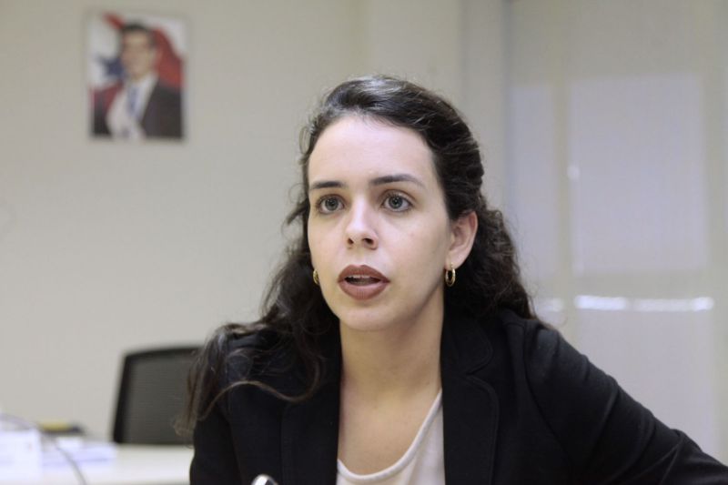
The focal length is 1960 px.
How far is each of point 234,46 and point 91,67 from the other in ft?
2.66

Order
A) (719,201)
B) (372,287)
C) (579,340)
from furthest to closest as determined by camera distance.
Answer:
(579,340)
(719,201)
(372,287)

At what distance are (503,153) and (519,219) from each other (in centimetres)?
54

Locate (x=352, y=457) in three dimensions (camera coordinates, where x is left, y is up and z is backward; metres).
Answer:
(0.02, -0.33, -3.00)

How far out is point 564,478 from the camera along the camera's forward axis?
9.59 ft

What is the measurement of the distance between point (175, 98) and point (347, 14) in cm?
114

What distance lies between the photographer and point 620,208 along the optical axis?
762 centimetres

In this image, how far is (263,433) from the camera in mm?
2975

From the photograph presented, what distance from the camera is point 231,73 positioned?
8984mm

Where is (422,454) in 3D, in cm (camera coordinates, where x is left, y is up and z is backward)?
(-9, -32, -299)

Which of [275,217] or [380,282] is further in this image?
[275,217]

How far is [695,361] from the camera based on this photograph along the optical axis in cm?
702

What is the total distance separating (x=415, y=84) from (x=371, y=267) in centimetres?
41

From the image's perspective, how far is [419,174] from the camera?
9.21 ft

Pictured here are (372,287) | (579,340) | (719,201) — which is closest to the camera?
(372,287)

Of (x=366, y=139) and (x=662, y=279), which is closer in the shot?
(x=366, y=139)

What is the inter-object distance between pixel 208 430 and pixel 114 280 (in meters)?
5.46

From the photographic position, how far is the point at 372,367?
3.07 m

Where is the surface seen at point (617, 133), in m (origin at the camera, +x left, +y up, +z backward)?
(-0.99, 0.43, -7.68)

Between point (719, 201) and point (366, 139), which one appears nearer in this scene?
point (366, 139)

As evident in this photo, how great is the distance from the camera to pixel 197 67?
8867 millimetres

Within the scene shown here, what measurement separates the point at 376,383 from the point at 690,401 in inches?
163

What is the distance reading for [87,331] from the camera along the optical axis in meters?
8.35
